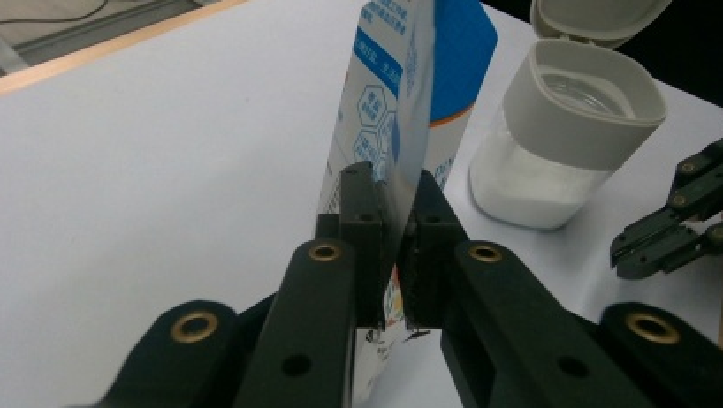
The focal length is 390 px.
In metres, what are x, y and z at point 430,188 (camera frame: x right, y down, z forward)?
(0.018, -0.004, 0.103)

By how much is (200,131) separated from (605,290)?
1.024 ft

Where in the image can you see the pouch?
(398, 90)

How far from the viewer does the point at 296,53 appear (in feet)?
1.235

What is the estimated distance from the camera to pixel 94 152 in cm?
26.9

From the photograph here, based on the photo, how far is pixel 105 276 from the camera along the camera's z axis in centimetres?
21.5

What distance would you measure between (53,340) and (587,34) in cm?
35.7

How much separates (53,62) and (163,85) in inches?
4.99

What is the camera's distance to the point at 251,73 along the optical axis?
34.8 cm

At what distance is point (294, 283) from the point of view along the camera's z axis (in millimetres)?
67

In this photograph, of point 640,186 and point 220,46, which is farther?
point 220,46

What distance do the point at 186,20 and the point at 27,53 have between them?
4.450 feet

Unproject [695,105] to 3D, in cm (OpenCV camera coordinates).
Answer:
(36.3, -10.8, 41.8)

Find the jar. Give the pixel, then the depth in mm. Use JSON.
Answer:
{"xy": [566, 126], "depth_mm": 207}

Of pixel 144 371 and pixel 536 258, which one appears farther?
pixel 536 258

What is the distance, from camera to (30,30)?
138.1 centimetres

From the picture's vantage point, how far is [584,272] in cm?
26.4

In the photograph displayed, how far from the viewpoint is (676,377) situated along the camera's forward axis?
0.052 m

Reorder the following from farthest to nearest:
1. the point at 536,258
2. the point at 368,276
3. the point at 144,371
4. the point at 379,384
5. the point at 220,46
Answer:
the point at 220,46, the point at 536,258, the point at 379,384, the point at 368,276, the point at 144,371
